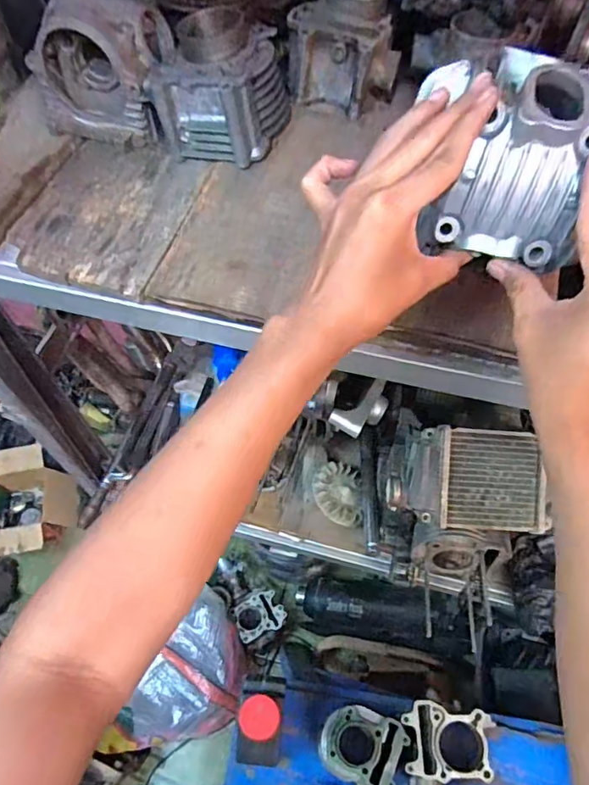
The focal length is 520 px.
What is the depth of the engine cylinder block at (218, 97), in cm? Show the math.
Edges: (218, 7), (218, 161)
True size ≈ 15.4 cm
Size in pixels = 161 − 7 = 154 px
Distance from the camera = focal length × true size ÷ size in pixels = 520 × 15.4 ÷ 154 = 52.0 cm
